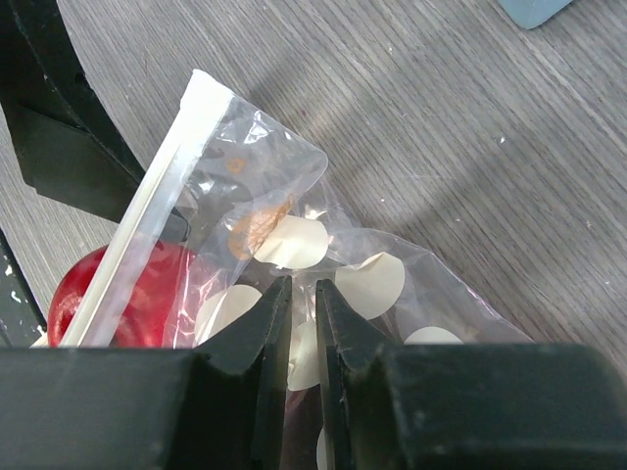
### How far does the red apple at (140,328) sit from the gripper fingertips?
6.3 centimetres

